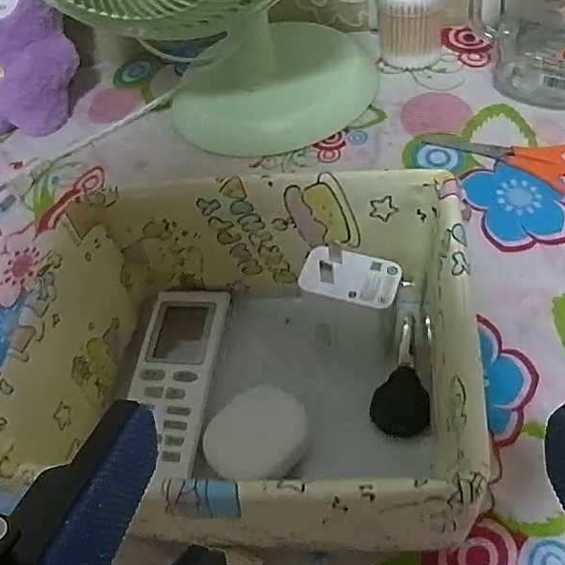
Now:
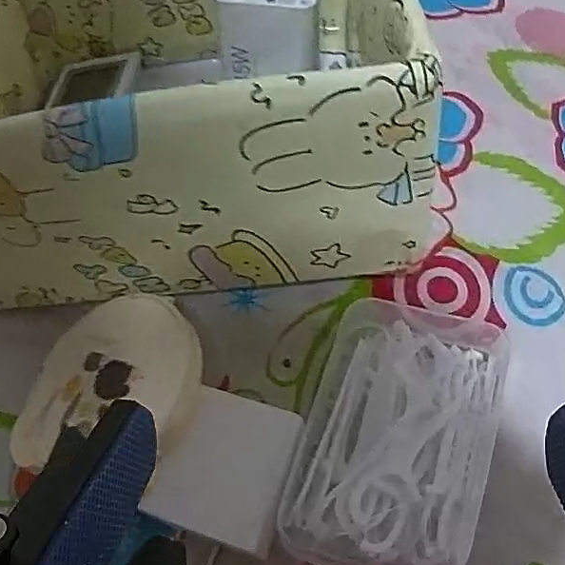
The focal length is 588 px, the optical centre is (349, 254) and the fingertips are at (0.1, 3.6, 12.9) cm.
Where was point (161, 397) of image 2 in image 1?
out of view
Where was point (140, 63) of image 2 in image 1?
[229, 302]
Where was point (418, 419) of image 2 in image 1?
out of view
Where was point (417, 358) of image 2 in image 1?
out of view
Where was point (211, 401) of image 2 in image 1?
out of view
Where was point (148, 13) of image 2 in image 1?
[237, 264]
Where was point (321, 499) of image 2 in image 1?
out of view
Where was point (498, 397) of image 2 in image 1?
out of view
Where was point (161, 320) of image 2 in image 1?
out of view
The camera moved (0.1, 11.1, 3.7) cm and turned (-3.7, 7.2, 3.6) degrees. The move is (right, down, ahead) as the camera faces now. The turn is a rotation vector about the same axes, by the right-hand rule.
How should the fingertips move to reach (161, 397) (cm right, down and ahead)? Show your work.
Match in image 1: out of view, so can't triangulate
Depth ≈ 17.0 cm
Right of the camera ≈ -5.8 cm
Down from the camera ≈ 4.4 cm
From the fingertips = (right, down, depth) − fingertips = (-5.8, 4.4, 17.0) − (0.1, 3.6, 12.9) = (-5.9, 0.8, 4.1) cm
Between the fingers? no
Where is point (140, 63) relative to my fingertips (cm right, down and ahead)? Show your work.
Match in image 1: (229, 302)
Lens distortion: too large to triangulate
Depth ≈ 28.0 cm
Right of the camera ≈ -10.9 cm
Down from the camera ≈ -9.9 cm
From the fingertips = (right, down, depth) − fingertips = (-10.9, -9.9, 28.0) − (0.1, 3.6, 12.9) = (-11.0, -13.5, 15.1) cm
Between the fingers? no
